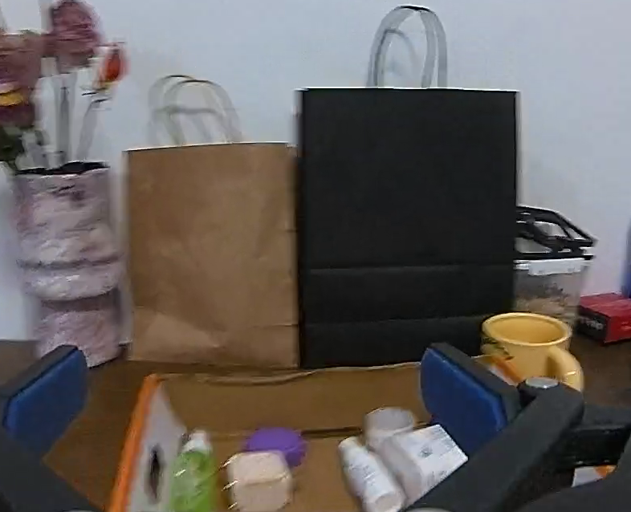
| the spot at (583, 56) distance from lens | 75.6 cm |
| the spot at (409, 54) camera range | 73.8 cm |
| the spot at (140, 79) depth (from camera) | 71.5 cm |
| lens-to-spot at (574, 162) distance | 79.2 cm |
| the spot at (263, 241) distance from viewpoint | 70.5 cm |
